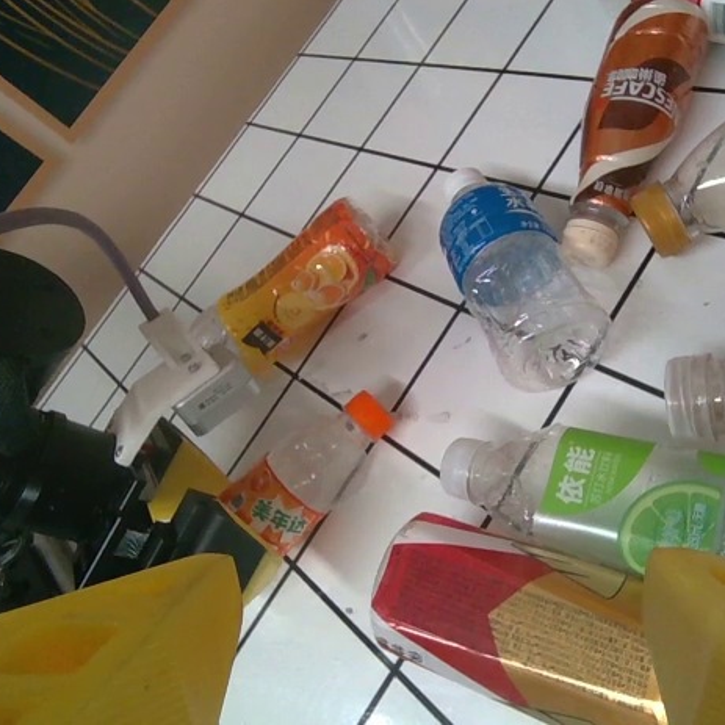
For the fingertips to be even with the red-and-gold bottle located at column 537, row 616, the arm must advance 11 centimeters.
The green-label bottle located at column 631, row 498 is located 18 centimeters from the end effector's fingertips.
The horizontal and vertical correction to target the red-and-gold bottle located at column 537, row 616 is 4 centimeters to the right and 13 centimeters down.
